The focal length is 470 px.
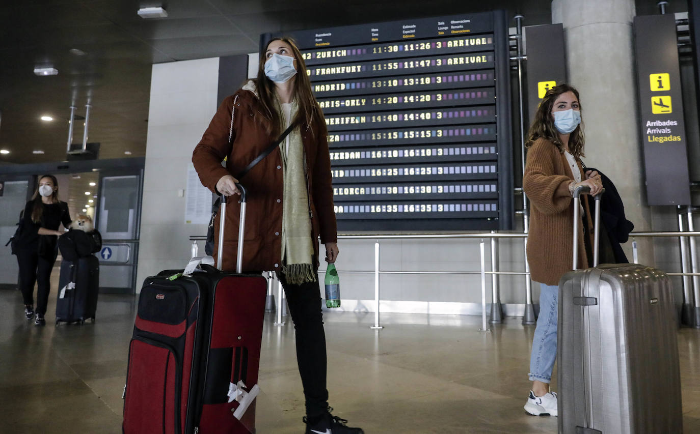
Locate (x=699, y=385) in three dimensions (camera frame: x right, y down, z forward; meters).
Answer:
(1.78, 0.86, 2.42)

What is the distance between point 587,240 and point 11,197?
34.6 feet

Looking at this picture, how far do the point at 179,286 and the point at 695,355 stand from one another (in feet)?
11.1

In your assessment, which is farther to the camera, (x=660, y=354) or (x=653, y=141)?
(x=653, y=141)

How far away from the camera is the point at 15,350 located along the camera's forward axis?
10.3ft

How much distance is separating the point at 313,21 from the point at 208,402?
498 centimetres

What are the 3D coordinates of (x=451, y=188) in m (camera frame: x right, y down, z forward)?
(0.95, -0.27, 4.47)

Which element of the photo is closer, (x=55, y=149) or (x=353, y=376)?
(x=353, y=376)

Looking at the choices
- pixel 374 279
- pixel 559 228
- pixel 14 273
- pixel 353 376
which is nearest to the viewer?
pixel 559 228

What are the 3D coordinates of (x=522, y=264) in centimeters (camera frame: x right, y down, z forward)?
(180, 49, 496)

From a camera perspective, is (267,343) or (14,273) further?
(14,273)

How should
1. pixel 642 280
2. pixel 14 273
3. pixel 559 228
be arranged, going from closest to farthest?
pixel 642 280
pixel 559 228
pixel 14 273

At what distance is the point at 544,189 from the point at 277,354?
2020mm

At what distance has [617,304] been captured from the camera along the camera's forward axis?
58.3 inches

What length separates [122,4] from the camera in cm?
512

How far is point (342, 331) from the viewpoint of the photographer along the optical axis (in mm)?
4094

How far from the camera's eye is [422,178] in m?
4.54

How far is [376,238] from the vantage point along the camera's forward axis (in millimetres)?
4555

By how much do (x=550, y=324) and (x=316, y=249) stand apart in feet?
3.50

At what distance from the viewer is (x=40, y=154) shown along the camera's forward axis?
42.2 feet

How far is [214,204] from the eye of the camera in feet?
5.48

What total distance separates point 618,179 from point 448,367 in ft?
9.49

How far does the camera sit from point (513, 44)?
17.4ft
